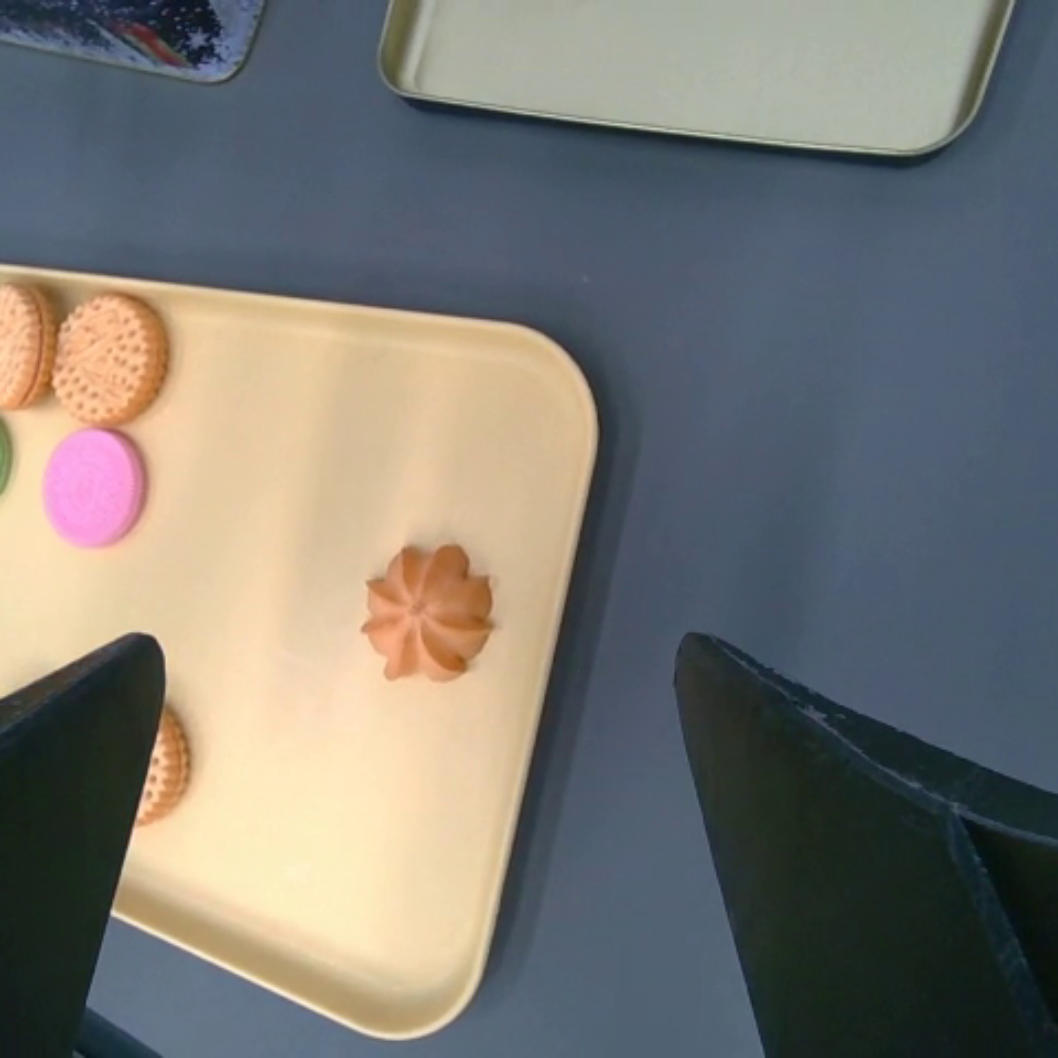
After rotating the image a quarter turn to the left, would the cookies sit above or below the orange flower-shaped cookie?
below

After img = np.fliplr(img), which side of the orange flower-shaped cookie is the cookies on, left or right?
right

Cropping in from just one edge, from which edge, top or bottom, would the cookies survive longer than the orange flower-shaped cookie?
bottom

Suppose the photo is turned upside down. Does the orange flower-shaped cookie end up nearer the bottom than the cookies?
no

